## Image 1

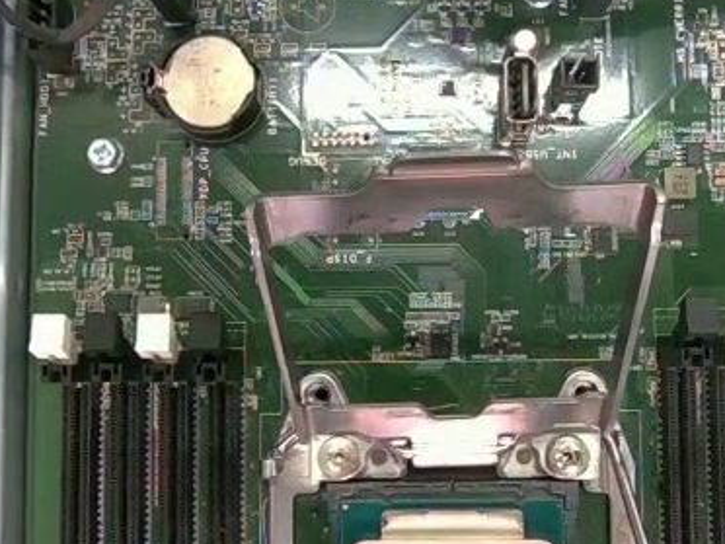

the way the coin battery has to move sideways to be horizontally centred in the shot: right.
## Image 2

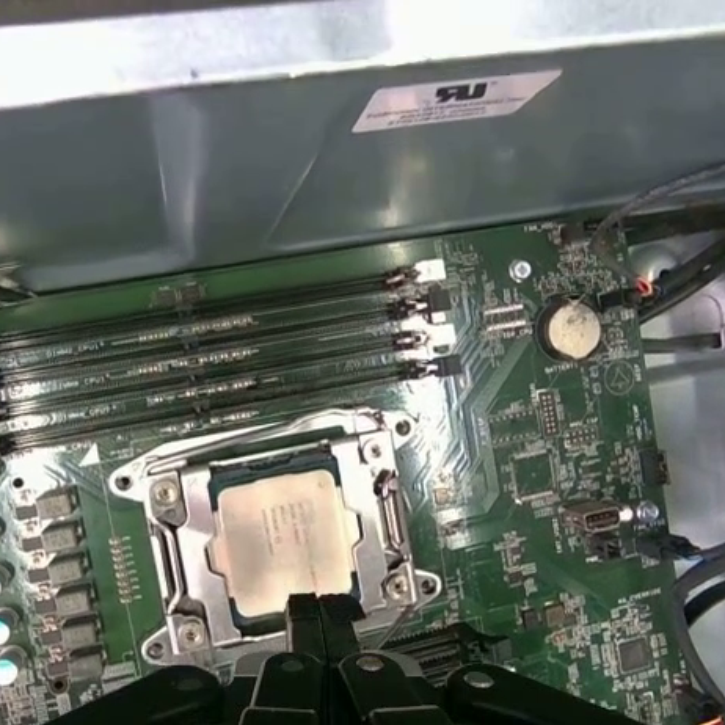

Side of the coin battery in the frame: right.
